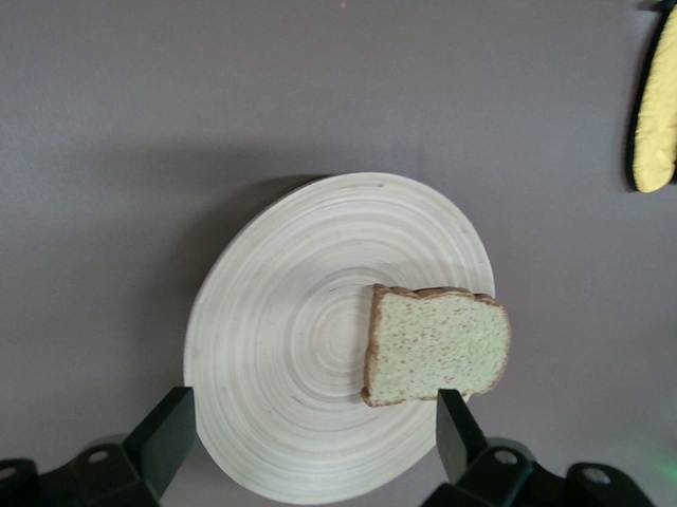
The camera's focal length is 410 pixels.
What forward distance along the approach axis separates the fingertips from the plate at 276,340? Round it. 7 in.
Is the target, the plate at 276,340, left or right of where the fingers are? Left.
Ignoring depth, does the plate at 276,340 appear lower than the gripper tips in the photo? No.
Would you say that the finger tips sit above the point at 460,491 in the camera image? Yes.
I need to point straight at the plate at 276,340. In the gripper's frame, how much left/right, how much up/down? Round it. Left by 2 in, down by 1 in.
